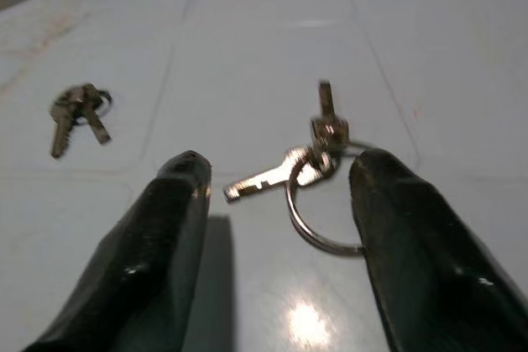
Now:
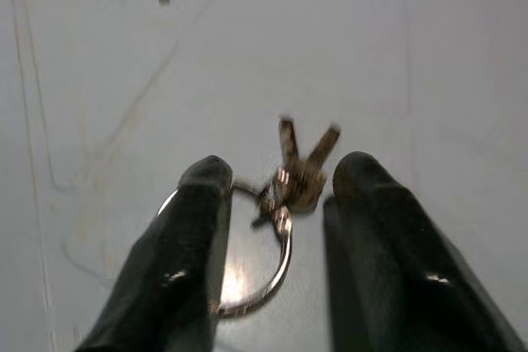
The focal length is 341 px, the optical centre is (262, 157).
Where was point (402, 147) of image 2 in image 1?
hidden
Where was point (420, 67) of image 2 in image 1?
[393, 108]
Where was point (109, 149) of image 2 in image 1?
out of view
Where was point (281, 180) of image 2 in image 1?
moved
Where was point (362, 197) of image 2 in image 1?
on the gripper
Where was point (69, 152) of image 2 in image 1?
out of view
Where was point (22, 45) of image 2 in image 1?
out of view
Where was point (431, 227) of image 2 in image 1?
on the gripper
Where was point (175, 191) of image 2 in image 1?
on the gripper
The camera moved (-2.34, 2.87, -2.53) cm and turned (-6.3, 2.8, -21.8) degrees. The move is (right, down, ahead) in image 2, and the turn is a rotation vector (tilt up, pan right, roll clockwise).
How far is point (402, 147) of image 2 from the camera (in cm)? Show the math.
Same point in image 1: hidden, so can't triangulate
Estimated depth ≈ 13.0 cm
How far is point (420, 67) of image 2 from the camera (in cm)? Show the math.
Same point in image 1: (393, 108)
Lens distortion: small
With the camera's turn undone = (393, 108) rotated by (6.3, -2.8, 21.8) degrees = (392, 121)
Parallax in y = 121 - 67 = 54 px
Pixels from centre = 121 - 157 = -36 px
Depth = (focal length · move down - pixels from centre · move ahead) / parallax = (341 · 2.87 - (-36) · (-2.53)) / 54 = (978.67 - 91.08) / 54 = 887.59 / 54 = 16.4 cm
